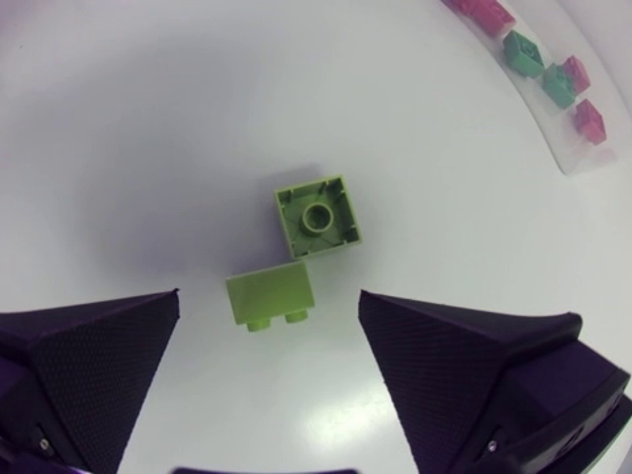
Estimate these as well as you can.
If a text caption were centered exactly between the magenta brick at x=490, y=17 and the green brick at x=312, y=203, on which side of the caption would the green brick at x=312, y=203 be: left or right?
Answer:
left
Which has fewer pixel columns between it and the image's left edge: the magenta brick at x=490, y=17 or the green brick at x=312, y=203?
Answer:
the green brick
